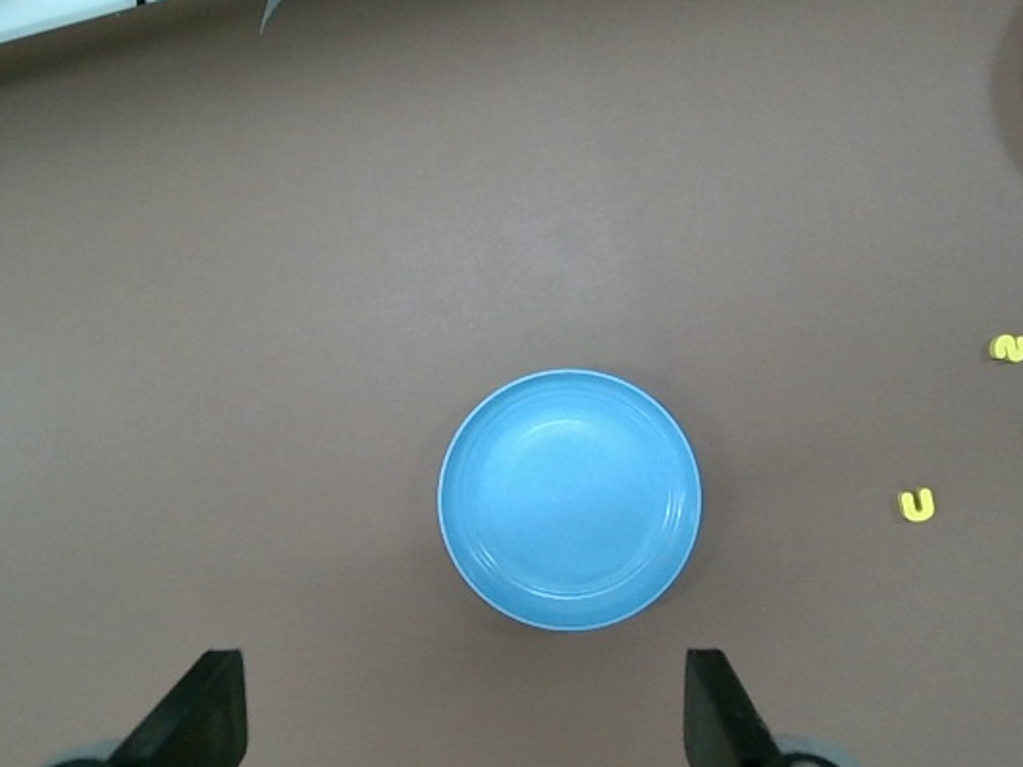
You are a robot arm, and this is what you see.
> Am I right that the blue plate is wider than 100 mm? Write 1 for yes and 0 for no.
1
